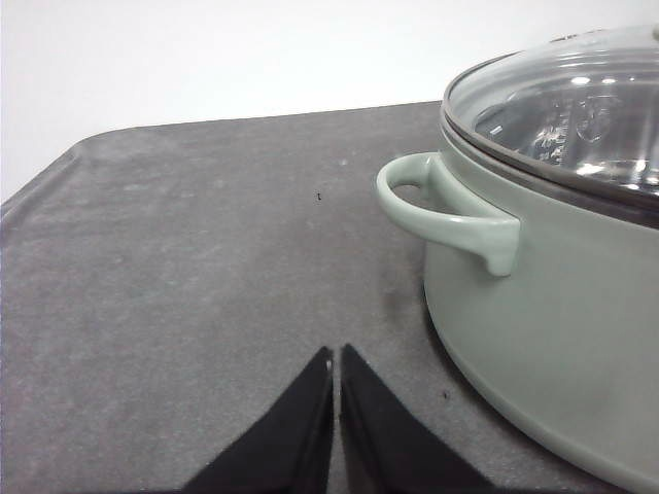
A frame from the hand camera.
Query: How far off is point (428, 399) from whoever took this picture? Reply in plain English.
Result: Estimated at 25.8 centimetres.
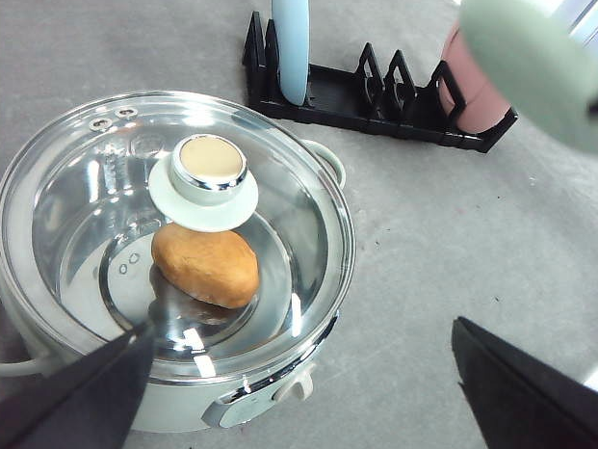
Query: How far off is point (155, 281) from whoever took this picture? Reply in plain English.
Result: Estimated at 39.8 centimetres.
